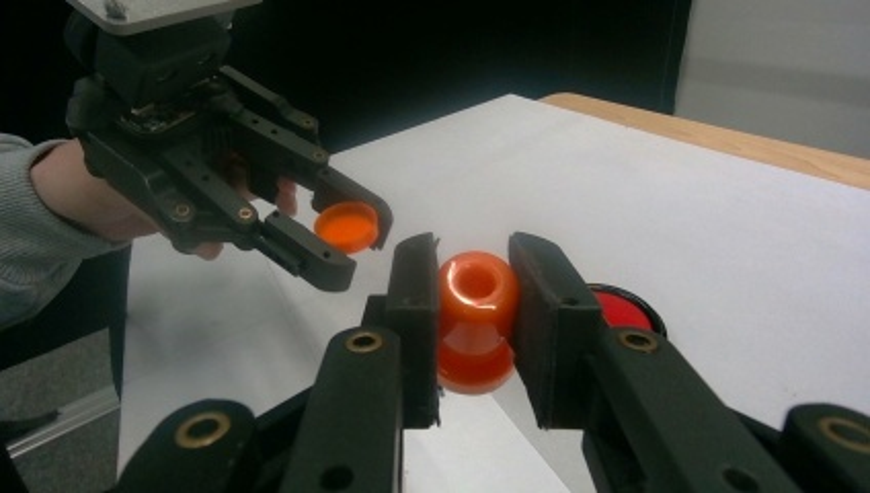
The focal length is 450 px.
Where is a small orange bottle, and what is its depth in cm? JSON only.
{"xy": [479, 284], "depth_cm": 8.7}
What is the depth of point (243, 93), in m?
0.208
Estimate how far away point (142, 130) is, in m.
0.174
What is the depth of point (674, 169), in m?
0.389
